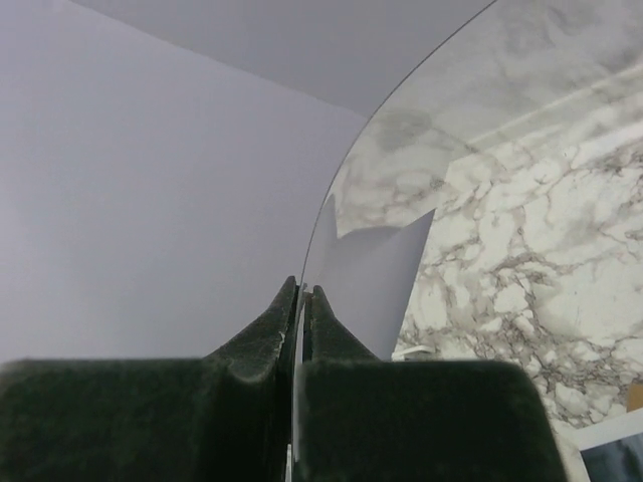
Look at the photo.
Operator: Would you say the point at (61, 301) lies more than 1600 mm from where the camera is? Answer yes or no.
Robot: no
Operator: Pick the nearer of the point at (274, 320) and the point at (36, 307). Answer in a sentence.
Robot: The point at (274, 320) is the nearer one.
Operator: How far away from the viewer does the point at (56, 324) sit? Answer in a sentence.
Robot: Its depth is about 656 mm.
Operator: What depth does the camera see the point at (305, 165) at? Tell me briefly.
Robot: Estimated at 765 mm.
